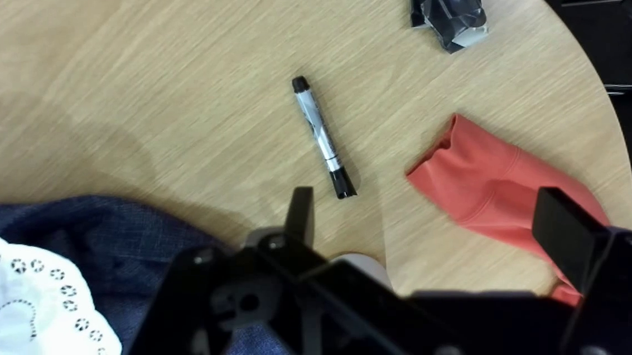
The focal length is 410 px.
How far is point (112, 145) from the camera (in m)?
0.396
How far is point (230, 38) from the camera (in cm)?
37.3
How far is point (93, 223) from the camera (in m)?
0.398
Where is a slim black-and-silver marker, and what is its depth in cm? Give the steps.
Position in the image: (319, 131)
Opposite edges: (296, 77), (348, 197)
Size in the image = sqrt((348 - 296)^2 + (197 - 77)^2) = 131 px
Actual size: about 13.3 cm
Depth = focal length * actual size / size in the image = 410 * 13.3 / 131 = 41.6 cm
